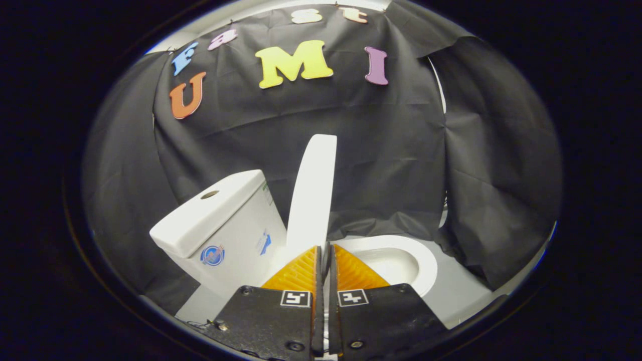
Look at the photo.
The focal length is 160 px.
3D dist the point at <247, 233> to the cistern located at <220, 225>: 9.4 cm
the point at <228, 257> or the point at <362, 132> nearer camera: The point at <228, 257>
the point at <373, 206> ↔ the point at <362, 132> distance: 56.4 cm
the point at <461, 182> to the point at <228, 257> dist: 104.4 cm
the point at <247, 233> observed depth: 31.7 cm
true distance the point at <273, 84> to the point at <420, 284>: 115.4 cm
